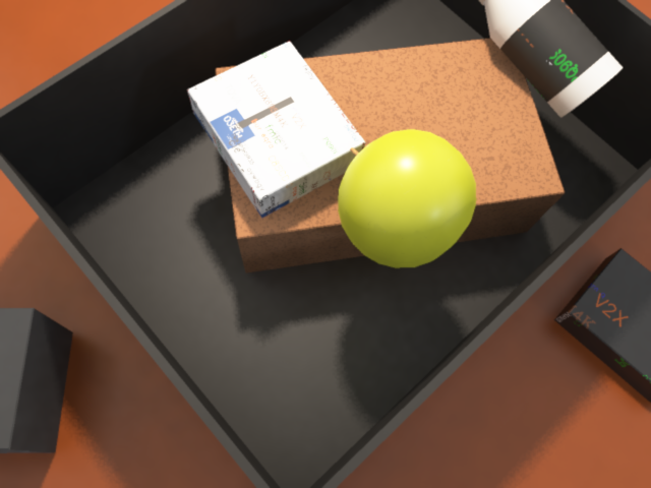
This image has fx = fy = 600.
nearer item, the point at (x=629, y=168) vs the box at pixel (x=276, y=127): box at pixel (x=276, y=127)
the point at (x=118, y=447) camera distance (inches): 16.4
camera-to-point at (x=401, y=329) distance (inches): 17.8
